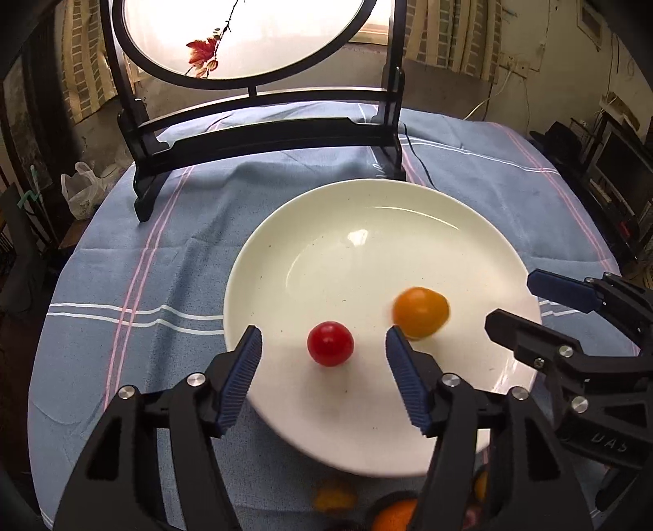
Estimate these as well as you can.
Identify the one closer to the camera: point (443, 319) or point (117, 259). Reply in plain English.
Point (443, 319) sits closer.
point (334, 300) further than 10cm from cam
Yes.
For this image, is the camera closer to point (498, 355) or not, when compared with point (434, 439)?
No.
Less than 24cm between the lens and point (195, 331)?
Yes.
